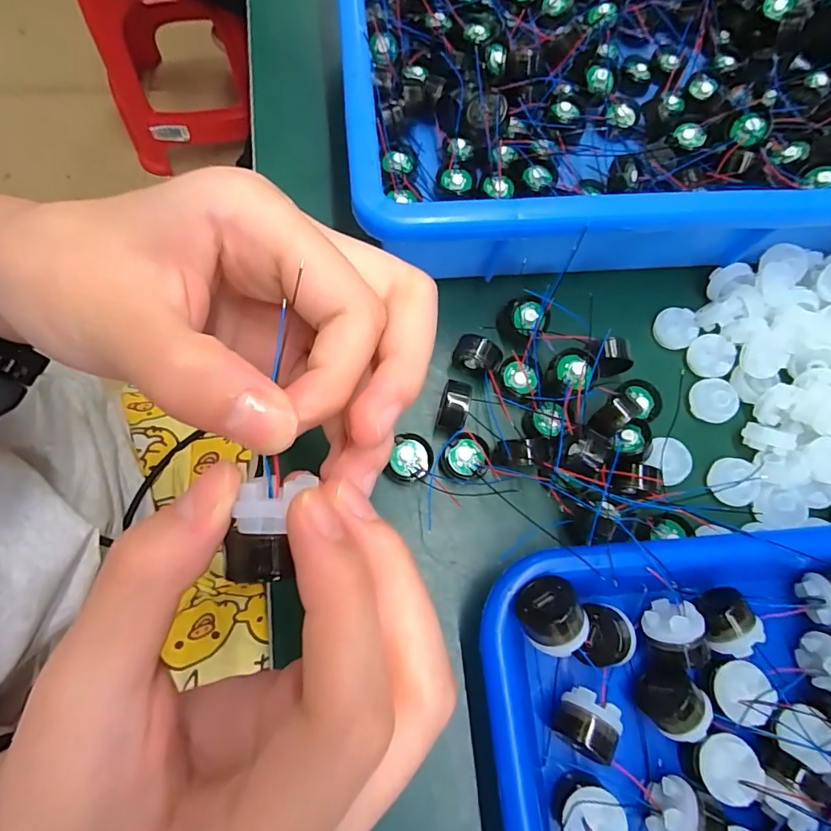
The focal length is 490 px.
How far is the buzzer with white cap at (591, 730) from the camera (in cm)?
17.7
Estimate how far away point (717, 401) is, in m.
0.23
